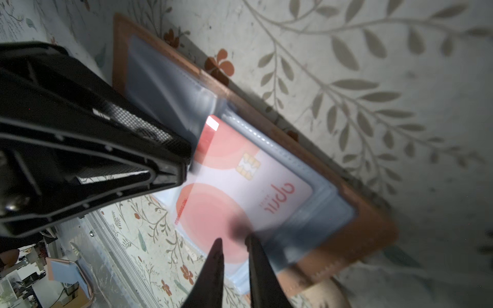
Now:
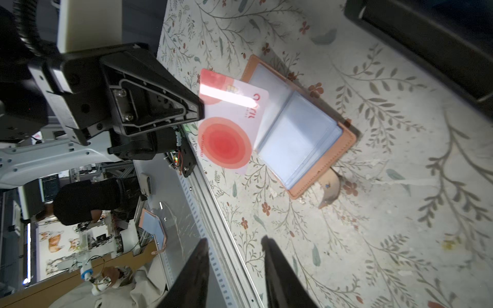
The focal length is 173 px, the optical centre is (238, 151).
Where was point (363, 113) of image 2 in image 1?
[324, 118]
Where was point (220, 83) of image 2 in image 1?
moved
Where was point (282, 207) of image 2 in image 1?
hidden
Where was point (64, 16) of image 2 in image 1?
out of view
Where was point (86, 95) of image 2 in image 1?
out of view
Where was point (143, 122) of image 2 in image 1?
moved
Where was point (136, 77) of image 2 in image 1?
moved
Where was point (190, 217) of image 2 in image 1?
[105, 267]
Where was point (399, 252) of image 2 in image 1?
out of view
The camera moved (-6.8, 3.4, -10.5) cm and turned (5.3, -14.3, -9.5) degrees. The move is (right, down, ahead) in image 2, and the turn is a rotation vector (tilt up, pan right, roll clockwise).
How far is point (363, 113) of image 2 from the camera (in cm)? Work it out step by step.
Match in image 1: (324, 118)
Lens distortion: small
Corrected for the turn = (324, 118) rotated by (-5.3, 14.3, 9.5) degrees = (389, 151)
Shift in y = 151 - 113 = 38 px
Pixels from centre = 151 - 151 = 0 px
Depth = (focal length * move down - pixels from centre * move ahead) / shift = (173 * 3.4 - 0 * (-10.5)) / 38 = (588.2 - 0) / 38 = 588.2 / 38 = 15.5 cm
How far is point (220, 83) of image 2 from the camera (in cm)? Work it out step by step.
Match in image 1: it moved, so can't triangulate
Depth by eye ~ 12.5 cm
